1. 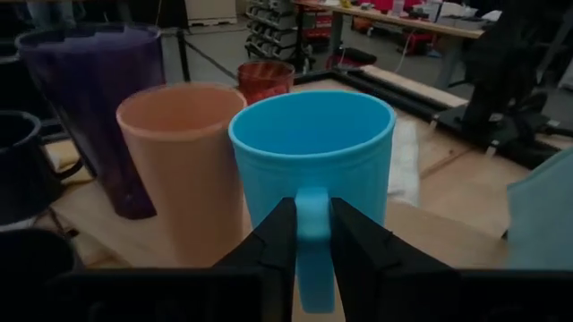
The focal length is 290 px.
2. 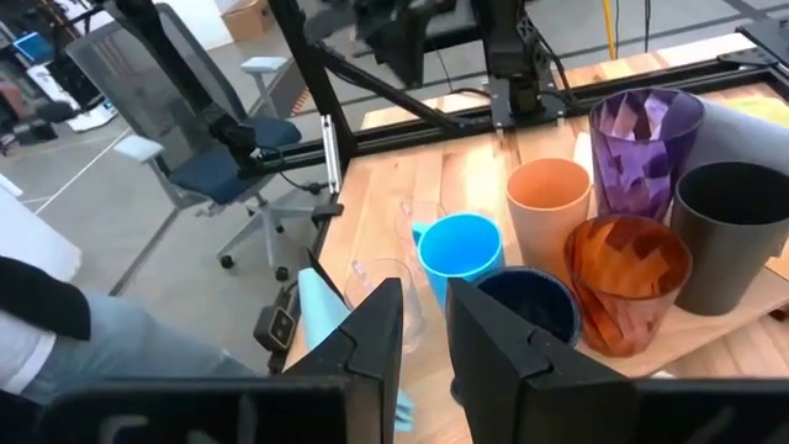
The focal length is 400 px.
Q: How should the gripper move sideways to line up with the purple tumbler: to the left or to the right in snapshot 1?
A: Left.
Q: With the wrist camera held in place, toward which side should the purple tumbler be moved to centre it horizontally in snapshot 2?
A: Left.
